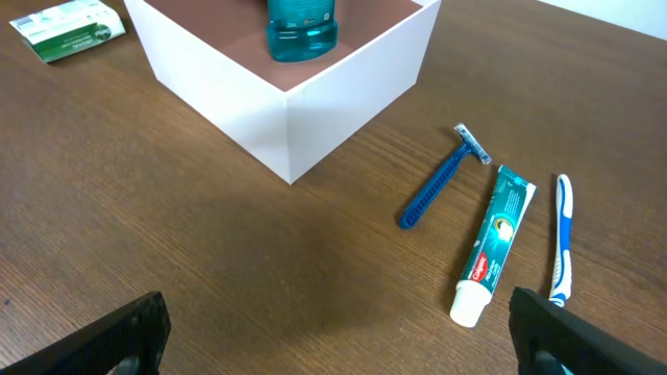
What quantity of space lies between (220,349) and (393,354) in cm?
10.6

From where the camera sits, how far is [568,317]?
0.075 m

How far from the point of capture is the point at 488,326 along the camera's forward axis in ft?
0.725

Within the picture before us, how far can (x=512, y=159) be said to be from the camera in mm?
311

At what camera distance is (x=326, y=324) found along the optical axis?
0.216m

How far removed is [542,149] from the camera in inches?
12.65

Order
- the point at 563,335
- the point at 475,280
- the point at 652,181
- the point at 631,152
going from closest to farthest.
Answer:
the point at 563,335, the point at 475,280, the point at 652,181, the point at 631,152

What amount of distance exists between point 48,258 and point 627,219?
44.5 cm

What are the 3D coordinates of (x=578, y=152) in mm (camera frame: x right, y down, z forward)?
(239, -32, 323)

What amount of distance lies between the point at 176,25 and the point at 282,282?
0.198 meters

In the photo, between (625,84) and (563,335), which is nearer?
(563,335)

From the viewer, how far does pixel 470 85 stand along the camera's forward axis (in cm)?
37.3

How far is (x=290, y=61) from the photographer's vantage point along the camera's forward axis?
0.376m

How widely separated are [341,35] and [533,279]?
320 mm

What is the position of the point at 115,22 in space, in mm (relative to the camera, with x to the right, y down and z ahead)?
(-239, -182, 371)

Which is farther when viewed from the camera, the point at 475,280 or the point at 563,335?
the point at 475,280

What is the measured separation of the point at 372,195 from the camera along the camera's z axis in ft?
0.910

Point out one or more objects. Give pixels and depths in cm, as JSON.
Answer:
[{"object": "green-and-white packet", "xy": [68, 26], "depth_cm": 34.5}]
